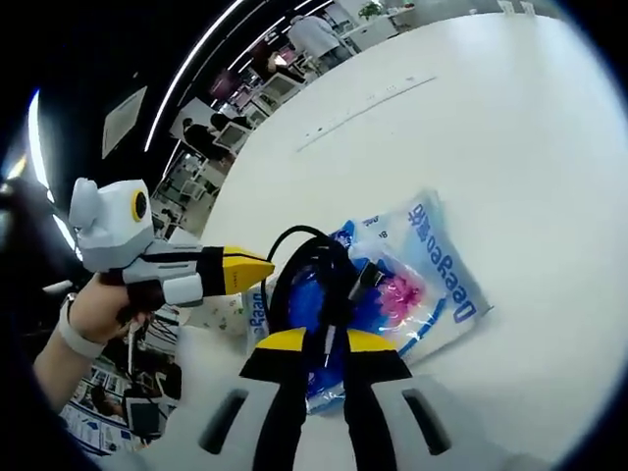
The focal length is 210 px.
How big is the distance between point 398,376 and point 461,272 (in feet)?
0.210

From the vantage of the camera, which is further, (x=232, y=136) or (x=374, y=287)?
(x=232, y=136)

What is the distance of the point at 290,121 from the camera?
1.764 ft

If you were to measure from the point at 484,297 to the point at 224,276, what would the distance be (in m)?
0.169

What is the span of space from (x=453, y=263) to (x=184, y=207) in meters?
5.837

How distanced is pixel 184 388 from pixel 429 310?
0.516 meters

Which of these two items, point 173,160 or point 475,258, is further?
point 173,160

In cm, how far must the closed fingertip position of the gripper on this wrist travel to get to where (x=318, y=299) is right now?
3.7

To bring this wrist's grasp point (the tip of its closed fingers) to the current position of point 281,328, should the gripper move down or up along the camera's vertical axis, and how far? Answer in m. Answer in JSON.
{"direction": "down", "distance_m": 0.025}

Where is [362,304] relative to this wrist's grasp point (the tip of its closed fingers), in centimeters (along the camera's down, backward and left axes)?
(-1.2, -0.3, -1.4)

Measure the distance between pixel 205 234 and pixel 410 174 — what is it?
2.043 ft

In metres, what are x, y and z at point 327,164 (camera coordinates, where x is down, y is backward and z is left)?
(-0.106, -0.282, -0.005)

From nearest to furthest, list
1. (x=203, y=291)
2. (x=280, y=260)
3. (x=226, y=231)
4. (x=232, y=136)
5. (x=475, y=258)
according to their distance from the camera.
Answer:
(x=475, y=258), (x=203, y=291), (x=280, y=260), (x=226, y=231), (x=232, y=136)

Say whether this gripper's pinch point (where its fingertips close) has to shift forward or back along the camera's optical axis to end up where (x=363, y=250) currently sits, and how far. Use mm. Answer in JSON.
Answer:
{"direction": "forward", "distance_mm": 21}

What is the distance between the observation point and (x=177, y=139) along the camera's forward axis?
389.9 centimetres

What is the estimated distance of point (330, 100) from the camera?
42.4 cm

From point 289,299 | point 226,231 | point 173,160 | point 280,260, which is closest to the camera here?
point 289,299

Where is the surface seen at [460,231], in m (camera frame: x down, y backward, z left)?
(-0.006, -0.126, -0.099)

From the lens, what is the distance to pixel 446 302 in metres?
0.100

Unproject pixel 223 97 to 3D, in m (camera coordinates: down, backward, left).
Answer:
(-2.402, -2.597, 1.713)

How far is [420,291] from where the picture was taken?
0.115m

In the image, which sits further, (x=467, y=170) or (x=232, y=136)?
(x=232, y=136)

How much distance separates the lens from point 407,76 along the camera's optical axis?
267 millimetres

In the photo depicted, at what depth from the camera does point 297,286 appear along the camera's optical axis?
180 millimetres

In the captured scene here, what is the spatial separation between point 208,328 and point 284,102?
277.4 cm

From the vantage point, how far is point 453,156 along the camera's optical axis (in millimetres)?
153

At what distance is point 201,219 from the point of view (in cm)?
419.0
